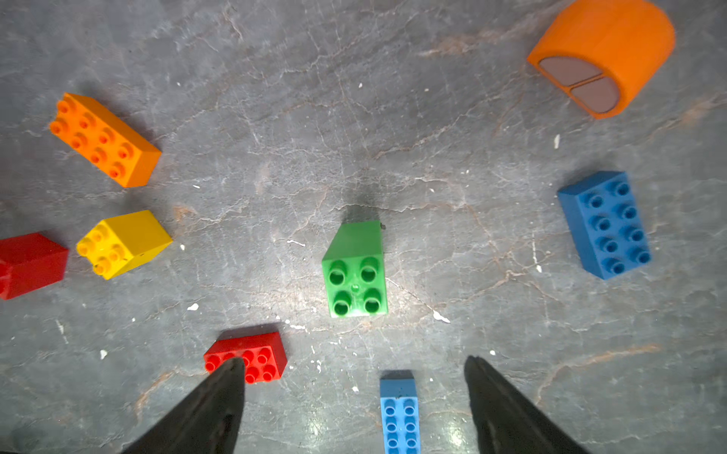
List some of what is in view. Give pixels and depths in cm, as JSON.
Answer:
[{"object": "dark blue brick", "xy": [606, 224], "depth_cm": 17.1}, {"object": "red brick", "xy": [252, 357], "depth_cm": 21.8}, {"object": "long light blue brick", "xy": [398, 416], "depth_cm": 21.8}]

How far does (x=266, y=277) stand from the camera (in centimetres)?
22.0

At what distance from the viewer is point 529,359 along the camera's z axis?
21.8cm

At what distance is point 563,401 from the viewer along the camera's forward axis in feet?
0.735

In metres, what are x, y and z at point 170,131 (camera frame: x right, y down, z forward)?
(-0.146, -0.070, 0.199)

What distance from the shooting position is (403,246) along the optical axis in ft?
0.672

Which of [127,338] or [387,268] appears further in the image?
[127,338]

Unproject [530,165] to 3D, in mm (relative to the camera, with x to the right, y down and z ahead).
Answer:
(127, -41, 185)

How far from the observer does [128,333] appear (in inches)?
9.64

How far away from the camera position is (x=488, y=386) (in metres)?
0.080

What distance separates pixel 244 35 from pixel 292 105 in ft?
0.178

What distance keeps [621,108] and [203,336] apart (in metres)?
0.355

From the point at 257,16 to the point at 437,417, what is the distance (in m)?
0.343

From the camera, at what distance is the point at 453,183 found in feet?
0.627

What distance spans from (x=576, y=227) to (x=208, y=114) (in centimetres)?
28.3

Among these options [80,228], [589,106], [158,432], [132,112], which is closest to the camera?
[158,432]

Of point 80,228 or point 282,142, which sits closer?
point 282,142

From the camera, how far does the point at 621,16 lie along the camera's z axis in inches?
5.25
